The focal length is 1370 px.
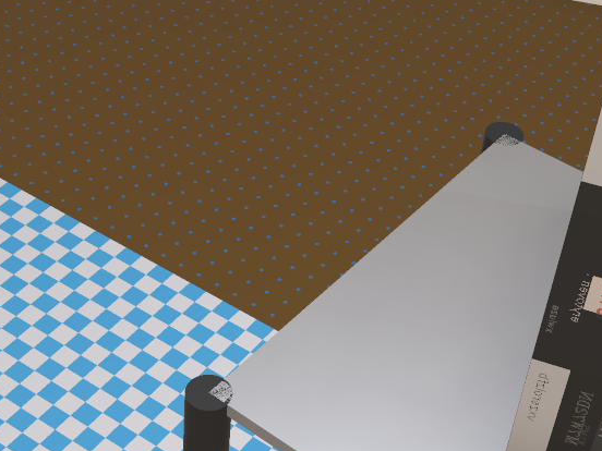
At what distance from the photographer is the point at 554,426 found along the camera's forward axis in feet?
1.713

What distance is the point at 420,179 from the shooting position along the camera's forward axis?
9.318ft

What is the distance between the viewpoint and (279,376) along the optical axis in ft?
1.884

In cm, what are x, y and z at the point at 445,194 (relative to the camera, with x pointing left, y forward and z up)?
(-7.0, 67.1, 1.5)

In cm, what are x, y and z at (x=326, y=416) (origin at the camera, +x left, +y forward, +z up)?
(-1.0, 56.0, -7.8)

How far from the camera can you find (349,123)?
2.962 m

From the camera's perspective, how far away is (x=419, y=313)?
23.96 inches

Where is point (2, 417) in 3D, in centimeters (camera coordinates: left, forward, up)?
(26.4, 120.3, -17.0)

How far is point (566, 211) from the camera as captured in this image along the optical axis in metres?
0.668

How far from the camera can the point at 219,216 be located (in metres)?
2.707

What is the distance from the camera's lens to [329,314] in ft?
1.981

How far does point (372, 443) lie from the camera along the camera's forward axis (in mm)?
551
